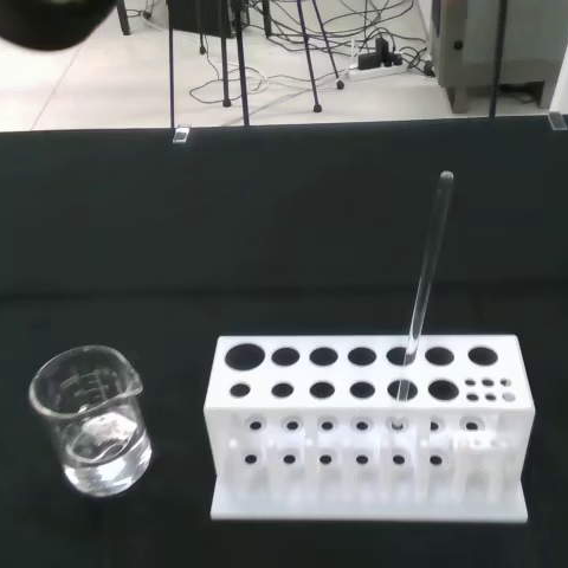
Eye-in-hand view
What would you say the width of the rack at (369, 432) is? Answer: 0.134 m, roughly.
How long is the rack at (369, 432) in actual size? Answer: around 0.226 m
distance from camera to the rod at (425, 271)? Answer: Looks like 0.472 m.
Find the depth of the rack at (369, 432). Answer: Estimated at 0.513 m.
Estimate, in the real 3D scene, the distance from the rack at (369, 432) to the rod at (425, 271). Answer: About 0.126 m, straight-line.
